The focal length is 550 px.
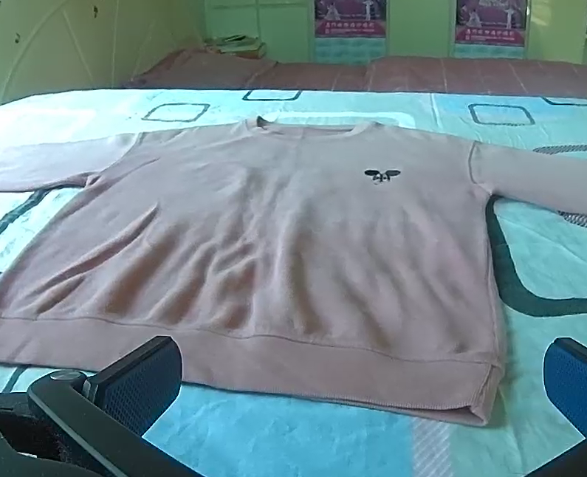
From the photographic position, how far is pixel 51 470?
0.204 ft

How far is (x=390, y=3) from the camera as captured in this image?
2712 millimetres

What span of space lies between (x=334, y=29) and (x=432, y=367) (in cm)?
274.4

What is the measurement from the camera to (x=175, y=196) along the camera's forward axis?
662 mm

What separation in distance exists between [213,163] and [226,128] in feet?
0.49

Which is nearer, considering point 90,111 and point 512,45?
point 90,111

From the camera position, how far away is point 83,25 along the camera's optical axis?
1703 millimetres

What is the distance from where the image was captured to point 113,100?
41.60 inches

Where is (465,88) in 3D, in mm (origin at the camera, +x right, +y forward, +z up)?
(604, 1841, 534)

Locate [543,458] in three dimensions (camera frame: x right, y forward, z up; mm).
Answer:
(155, 308, -144)

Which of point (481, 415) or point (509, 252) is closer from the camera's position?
point (481, 415)

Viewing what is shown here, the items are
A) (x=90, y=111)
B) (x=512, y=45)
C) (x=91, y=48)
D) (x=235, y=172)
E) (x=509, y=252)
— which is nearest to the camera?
(x=509, y=252)

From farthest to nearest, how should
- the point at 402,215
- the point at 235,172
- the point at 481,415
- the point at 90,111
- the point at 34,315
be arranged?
the point at 90,111
the point at 235,172
the point at 402,215
the point at 34,315
the point at 481,415

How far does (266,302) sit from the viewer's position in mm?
469

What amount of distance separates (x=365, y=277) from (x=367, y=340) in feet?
0.29

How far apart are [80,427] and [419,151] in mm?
712

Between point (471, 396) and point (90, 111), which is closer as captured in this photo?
point (471, 396)

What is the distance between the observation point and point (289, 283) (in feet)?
1.61

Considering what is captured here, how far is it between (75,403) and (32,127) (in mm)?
986

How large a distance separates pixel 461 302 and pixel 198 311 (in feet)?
0.73

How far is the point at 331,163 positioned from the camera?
2.391 ft

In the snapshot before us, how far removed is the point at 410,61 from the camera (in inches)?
88.08

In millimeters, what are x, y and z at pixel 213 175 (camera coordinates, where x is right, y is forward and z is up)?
(-106, 712, 81)
